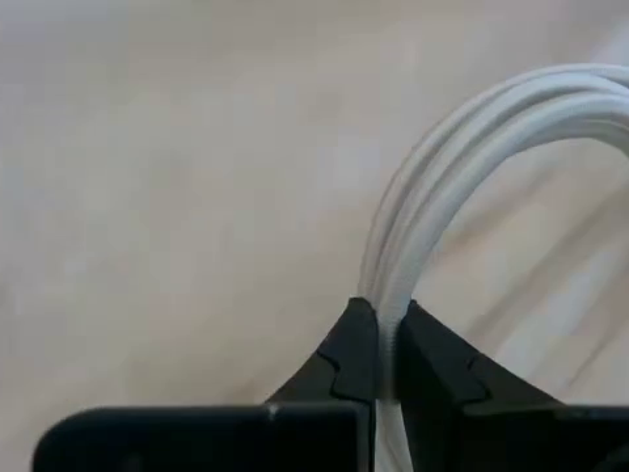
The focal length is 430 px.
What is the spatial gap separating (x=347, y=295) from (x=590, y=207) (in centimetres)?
20.1

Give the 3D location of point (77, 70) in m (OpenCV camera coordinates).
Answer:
(-0.104, -0.073, 0.193)

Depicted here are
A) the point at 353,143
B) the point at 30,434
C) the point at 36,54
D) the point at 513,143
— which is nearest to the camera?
the point at 513,143

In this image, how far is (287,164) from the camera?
21.7 cm

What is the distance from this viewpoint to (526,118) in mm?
98

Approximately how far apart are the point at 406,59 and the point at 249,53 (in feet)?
0.329

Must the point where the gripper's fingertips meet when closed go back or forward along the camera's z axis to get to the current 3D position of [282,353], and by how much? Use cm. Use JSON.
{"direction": "forward", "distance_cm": 8.6}

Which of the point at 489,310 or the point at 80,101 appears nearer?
the point at 80,101

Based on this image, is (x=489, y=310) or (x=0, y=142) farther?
(x=489, y=310)

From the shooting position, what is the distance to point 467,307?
0.769 ft

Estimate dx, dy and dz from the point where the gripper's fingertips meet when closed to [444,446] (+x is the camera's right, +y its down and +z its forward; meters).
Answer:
(0.002, 0.011, -0.047)

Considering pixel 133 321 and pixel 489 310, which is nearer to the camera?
pixel 133 321

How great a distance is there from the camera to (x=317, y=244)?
0.213 m

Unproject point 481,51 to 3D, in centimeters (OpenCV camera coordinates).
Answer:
(11.7, -12.9, 28.9)

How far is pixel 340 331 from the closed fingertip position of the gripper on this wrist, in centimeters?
2.7

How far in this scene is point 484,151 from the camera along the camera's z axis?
0.097 m

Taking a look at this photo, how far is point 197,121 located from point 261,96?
0.037 metres

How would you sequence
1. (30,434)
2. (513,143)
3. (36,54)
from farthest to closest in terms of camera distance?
1. (36,54)
2. (30,434)
3. (513,143)

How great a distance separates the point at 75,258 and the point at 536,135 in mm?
171

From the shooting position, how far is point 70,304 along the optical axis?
0.171 metres

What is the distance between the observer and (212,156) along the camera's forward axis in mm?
205

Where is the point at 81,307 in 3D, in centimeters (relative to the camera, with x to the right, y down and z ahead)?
(-9.1, 2.8, 17.2)

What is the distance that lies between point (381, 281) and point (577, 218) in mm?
249

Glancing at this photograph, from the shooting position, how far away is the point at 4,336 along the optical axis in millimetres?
162

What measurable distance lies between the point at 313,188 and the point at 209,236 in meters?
0.059

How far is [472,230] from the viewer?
0.247 m

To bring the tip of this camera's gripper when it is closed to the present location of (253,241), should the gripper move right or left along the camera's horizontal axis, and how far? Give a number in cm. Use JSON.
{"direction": "left", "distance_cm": 4.5}
